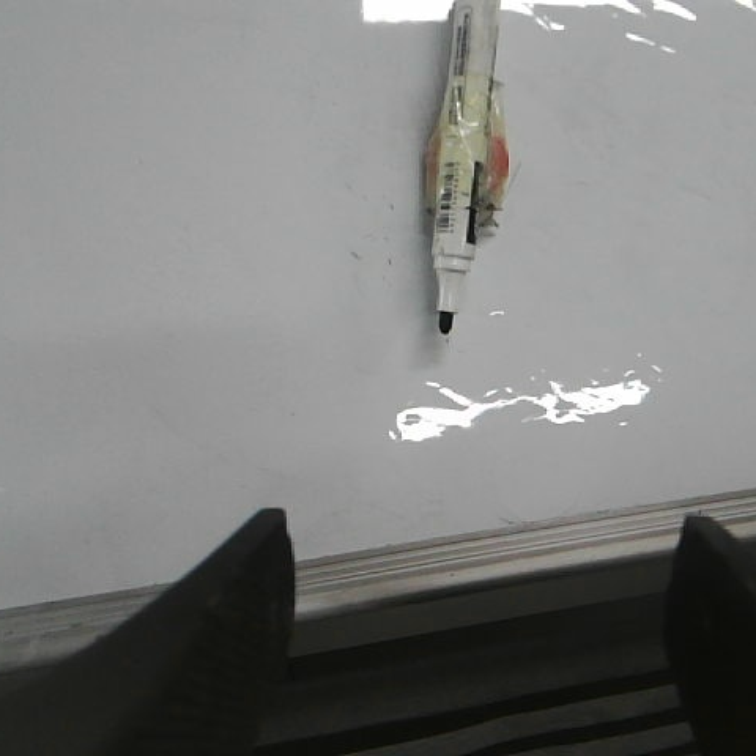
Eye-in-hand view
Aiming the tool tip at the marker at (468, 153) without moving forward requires 3 mm left and 41 mm up.
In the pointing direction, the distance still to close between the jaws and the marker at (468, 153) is 167 mm.
